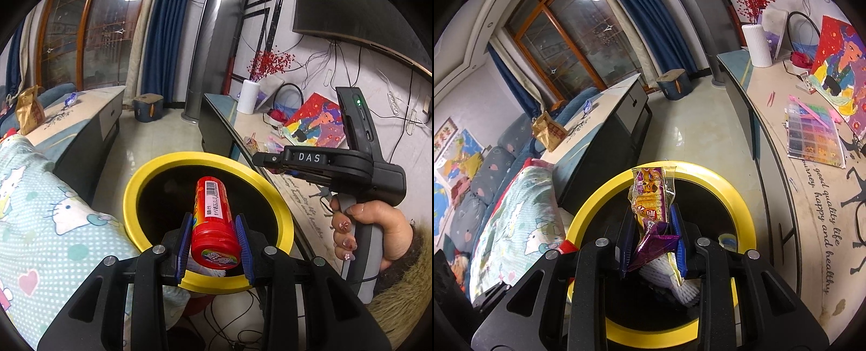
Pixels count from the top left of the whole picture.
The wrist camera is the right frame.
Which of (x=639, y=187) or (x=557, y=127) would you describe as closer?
(x=639, y=187)

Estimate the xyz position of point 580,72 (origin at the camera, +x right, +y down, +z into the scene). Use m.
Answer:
(-1.061, -1.508, 2.037)

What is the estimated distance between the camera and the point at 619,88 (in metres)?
1.215

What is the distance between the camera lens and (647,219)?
10.9 cm

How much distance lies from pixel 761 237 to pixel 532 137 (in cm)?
291.6

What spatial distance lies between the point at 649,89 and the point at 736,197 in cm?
194.3

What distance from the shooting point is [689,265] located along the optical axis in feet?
0.222

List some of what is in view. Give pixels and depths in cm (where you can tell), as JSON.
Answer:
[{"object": "low table", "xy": [602, 113], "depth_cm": 96.0}, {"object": "brown paper bag", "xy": [547, 132], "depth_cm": 94.0}, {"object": "long counter", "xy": [812, 189]}, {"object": "blue wrapper", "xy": [588, 106], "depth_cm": 110.9}, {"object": "white vase", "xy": [756, 45]}]

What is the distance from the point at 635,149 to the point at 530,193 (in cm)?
85.7

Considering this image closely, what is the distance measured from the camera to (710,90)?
1383 mm

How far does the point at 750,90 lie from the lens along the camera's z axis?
0.418m

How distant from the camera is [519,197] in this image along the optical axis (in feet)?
1.183

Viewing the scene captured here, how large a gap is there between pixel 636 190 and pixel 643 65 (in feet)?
6.168

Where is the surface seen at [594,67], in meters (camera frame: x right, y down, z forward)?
(-0.807, -1.524, 1.984)

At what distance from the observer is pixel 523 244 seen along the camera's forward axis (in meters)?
0.225

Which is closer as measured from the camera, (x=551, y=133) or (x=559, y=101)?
(x=551, y=133)

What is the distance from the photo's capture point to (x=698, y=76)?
1615 millimetres

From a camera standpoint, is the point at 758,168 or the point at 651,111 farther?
the point at 651,111
